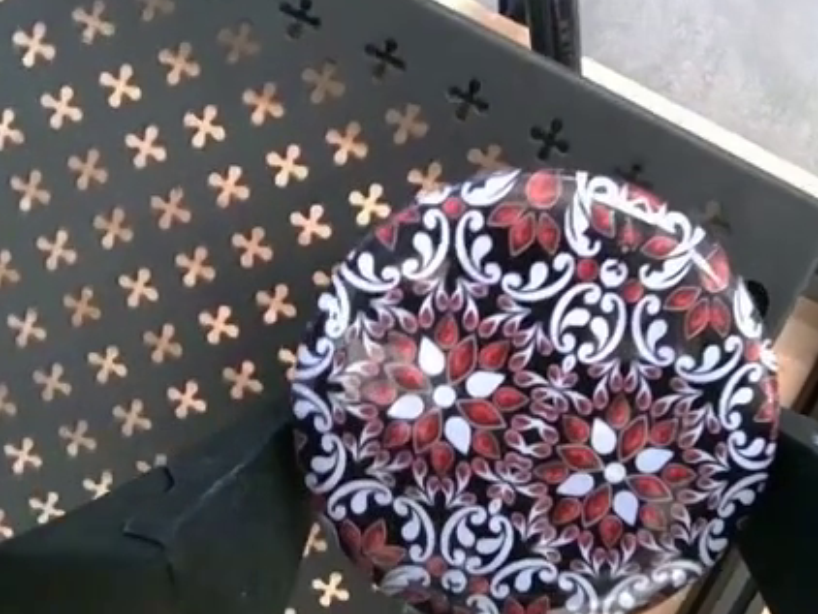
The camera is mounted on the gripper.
In the end effector frame, the vertical misalignment between the approach axis and the patterned lid is 1.8 centimeters up.
